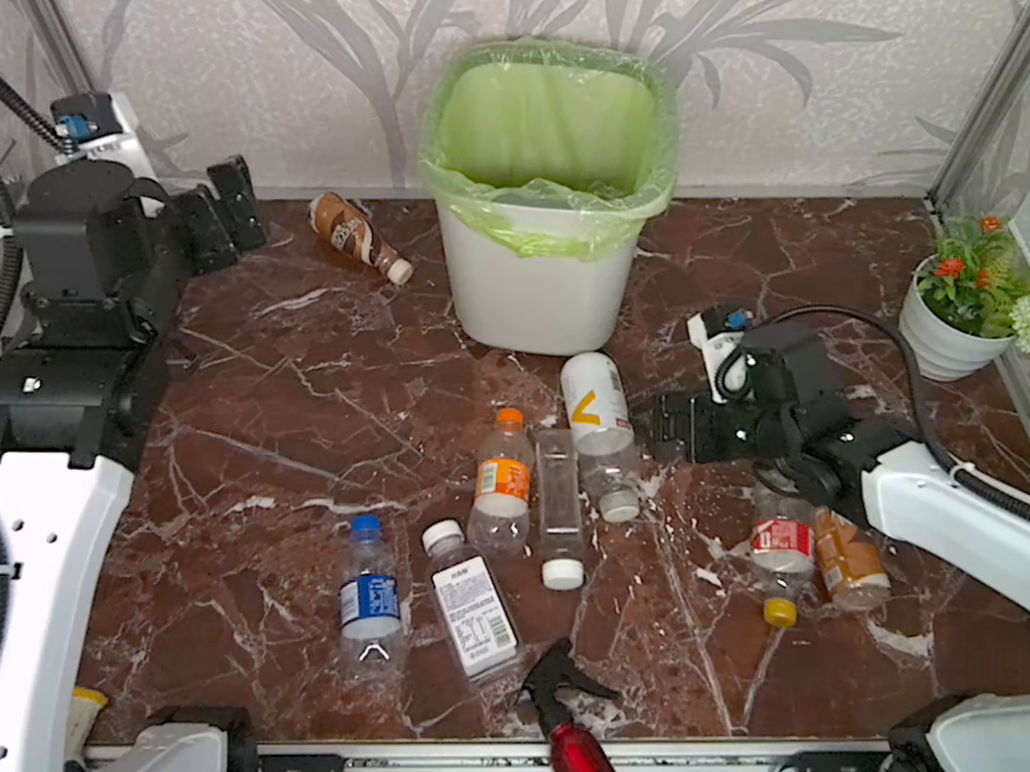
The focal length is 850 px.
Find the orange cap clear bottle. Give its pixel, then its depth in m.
(501, 525), 0.861 m
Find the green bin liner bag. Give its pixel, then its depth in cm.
(559, 150), 106.3 cm
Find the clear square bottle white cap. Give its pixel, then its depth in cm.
(559, 519), 86.9 cm
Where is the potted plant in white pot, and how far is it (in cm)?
(974, 298), 94.1 cm
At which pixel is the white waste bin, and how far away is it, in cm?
(506, 295), 97.5 cm
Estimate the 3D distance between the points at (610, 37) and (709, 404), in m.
0.527
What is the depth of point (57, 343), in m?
0.484
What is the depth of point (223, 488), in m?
0.953
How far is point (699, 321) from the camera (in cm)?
82.8
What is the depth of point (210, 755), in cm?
63.1
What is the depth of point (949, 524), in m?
0.558
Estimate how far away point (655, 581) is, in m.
0.882
